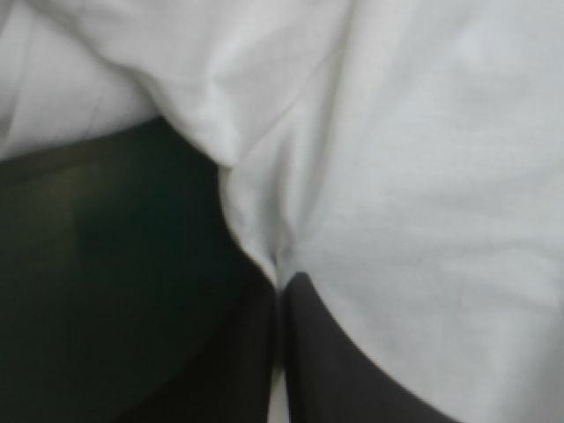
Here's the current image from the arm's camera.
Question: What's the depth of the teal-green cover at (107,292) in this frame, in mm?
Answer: 120

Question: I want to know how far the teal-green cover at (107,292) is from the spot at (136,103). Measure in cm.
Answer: 5.2

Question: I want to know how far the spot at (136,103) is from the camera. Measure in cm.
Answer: 10.5

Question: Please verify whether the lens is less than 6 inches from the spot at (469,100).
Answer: Yes.

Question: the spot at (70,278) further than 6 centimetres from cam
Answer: Yes.

